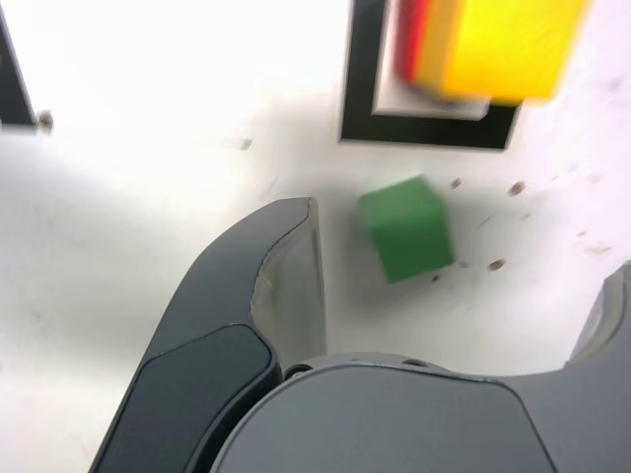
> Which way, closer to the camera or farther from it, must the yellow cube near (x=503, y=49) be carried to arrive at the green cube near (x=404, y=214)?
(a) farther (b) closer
a
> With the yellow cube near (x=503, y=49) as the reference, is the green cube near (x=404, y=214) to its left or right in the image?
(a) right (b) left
b
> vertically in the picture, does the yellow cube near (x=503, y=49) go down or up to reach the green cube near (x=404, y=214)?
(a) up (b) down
b
